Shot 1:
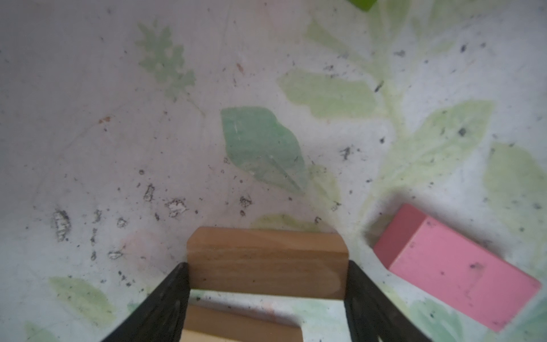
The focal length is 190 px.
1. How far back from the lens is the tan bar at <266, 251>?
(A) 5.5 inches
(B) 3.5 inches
B
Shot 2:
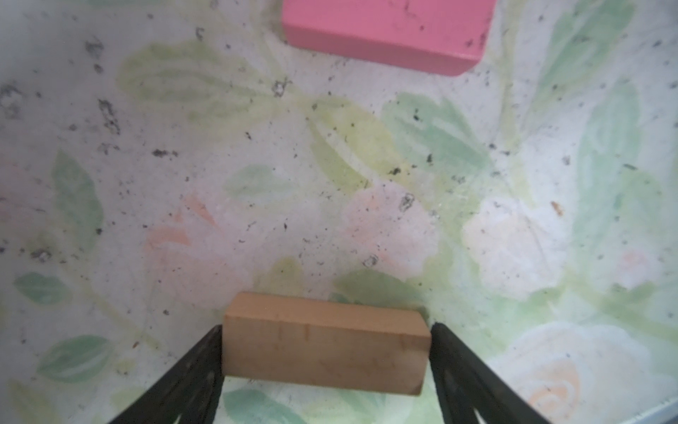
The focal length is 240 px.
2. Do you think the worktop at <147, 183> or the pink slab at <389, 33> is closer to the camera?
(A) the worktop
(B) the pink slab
B
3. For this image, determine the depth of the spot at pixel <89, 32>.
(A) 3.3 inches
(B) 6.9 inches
A
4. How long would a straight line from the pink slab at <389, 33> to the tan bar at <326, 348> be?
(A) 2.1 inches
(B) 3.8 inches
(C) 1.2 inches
B
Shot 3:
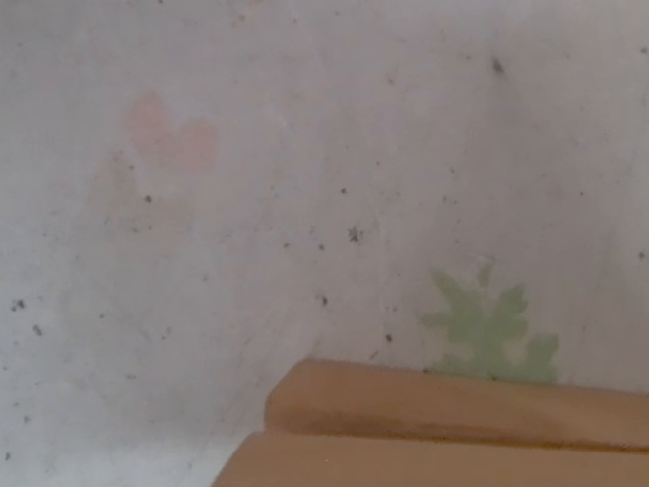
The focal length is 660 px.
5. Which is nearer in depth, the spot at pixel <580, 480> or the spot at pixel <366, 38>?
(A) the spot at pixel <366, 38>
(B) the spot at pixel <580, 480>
B
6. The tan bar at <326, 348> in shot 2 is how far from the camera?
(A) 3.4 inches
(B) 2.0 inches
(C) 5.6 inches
A
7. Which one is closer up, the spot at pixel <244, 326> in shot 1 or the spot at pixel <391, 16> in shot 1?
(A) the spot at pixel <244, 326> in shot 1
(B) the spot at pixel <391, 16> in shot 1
B
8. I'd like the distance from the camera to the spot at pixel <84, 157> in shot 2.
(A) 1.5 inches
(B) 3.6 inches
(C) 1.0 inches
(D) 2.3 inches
B
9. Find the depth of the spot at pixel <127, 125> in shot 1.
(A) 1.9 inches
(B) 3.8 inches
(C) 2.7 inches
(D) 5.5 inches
B
